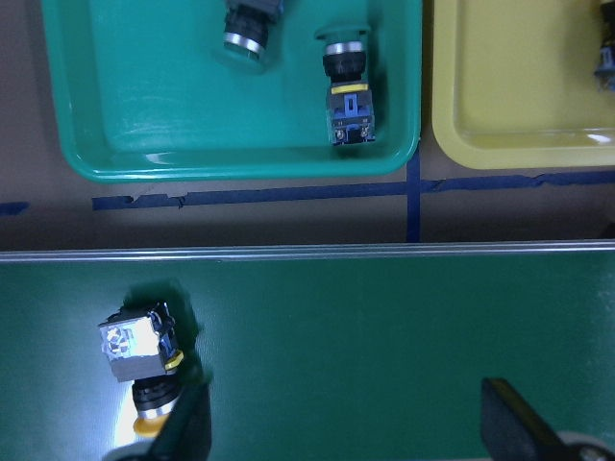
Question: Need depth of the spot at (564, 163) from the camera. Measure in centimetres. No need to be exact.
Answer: 31 cm

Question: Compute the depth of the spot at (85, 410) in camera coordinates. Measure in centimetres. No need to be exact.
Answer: 30 cm

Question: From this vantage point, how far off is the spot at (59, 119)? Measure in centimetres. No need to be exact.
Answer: 31 cm

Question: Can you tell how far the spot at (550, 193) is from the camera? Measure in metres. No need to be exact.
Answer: 0.34 m

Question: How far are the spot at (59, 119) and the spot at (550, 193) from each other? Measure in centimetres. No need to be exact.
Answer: 36 cm

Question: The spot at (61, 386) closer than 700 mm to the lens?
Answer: yep

